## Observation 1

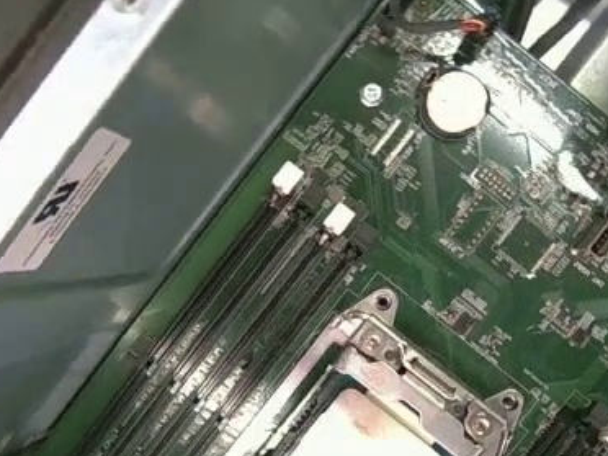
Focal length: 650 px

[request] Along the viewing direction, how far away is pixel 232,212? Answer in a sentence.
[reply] I'd estimate 227 millimeters.
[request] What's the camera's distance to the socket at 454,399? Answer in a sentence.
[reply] It's about 215 millimeters away.
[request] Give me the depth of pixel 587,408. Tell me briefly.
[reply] About 204 millimeters from the camera.
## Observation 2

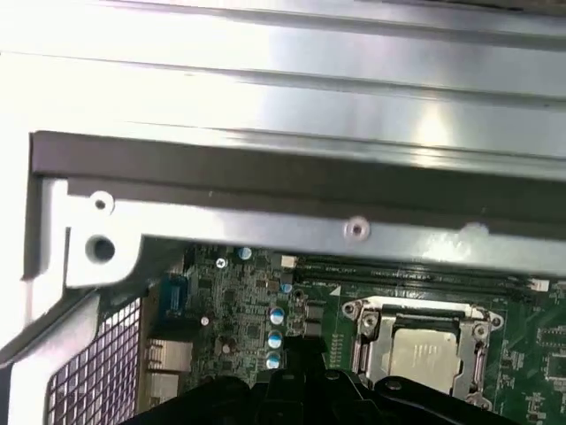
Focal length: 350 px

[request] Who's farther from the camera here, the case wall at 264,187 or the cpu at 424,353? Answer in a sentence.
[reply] The cpu is further.
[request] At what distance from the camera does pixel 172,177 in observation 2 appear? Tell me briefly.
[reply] Maybe 68 millimeters.
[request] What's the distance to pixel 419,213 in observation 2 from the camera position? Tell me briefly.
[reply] Around 69 millimeters.
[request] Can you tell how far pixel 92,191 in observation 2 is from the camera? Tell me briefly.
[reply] Depth: 69 millimeters.
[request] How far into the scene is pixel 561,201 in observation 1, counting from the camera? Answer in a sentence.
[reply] The depth is 222 millimeters.
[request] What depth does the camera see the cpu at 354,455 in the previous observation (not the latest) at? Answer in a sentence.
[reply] That's 214 millimeters.
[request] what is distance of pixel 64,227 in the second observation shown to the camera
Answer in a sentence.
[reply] It's roughly 70 millimeters from the lens.
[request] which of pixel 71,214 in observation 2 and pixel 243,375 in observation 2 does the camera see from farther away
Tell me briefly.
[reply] Looks like pixel 243,375 in observation 2.
